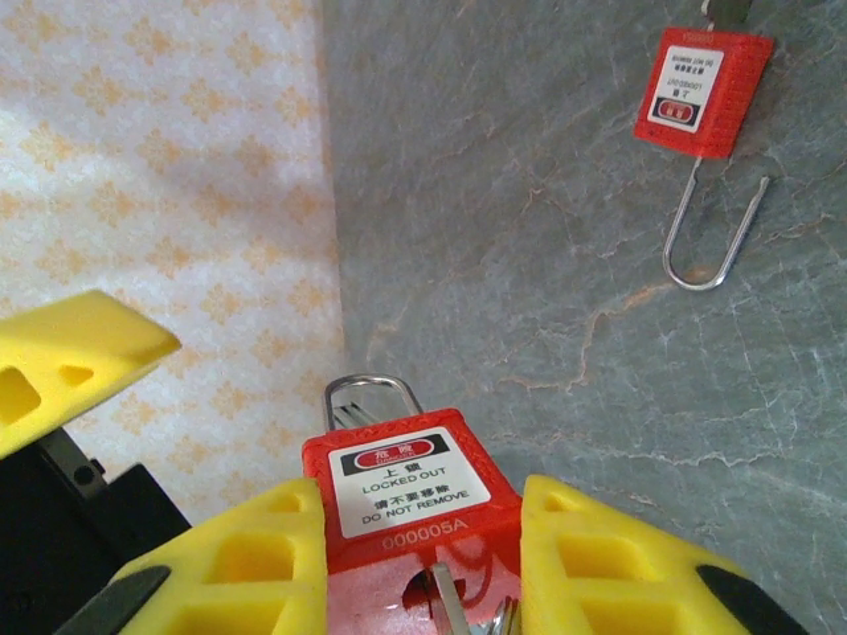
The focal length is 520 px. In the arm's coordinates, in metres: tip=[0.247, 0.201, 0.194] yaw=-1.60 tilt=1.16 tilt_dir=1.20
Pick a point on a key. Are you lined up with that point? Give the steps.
Key: at (445, 598)
Where the gripper would land if lowered vertically: (430, 507)
Gap right in the image ≈ 0.011 m
Gap up in the image ≈ -0.011 m
Image right, in the arm's axes = (cos(yaw), sin(yaw)) = (cos(-1.60), sin(-1.60)) = (-0.029, -1.000)
Image up, in the arm's axes = (-sin(yaw), cos(yaw)) = (1.000, -0.029)
Move = gap right × image right + gap up × image up = 0.011 × (-0.029, -1.000) + (-0.011) × (1.000, -0.029) = (-0.011, -0.011) m
Target = tip + move = (0.247, 0.201) + (-0.011, -0.011) = (0.236, 0.190) m
Length of the move = √((-0.011)² + (-0.011)²) = 0.016 m
Lined up (within 0.02 m)? 0.016 < 0.02, so yes
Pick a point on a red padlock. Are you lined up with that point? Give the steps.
Red padlock: at (408, 483)
Where the gripper would land if lowered vertically: (430, 507)
Gap right in the image ≈ -0.006 m
Gap up in the image ≈ 0.002 m
Image right, in the arm's axes = (cos(yaw), sin(yaw)) = (cos(-1.60), sin(-1.60)) = (-0.029, -1.000)
Image up, in the arm's axes = (-sin(yaw), cos(yaw)) = (1.000, -0.029)
Move = gap right × image right + gap up × image up = -0.006 × (-0.029, -1.000) + 0.002 × (1.000, -0.029) = (0.002, 0.006) m
Target = tip + move = (0.247, 0.201) + (0.002, 0.006) = (0.249, 0.207) m
Length of the move = √(0.002² + 0.006²) = 0.006 m
Lined up (within 0.02 m)? 0.006 < 0.02, so yes
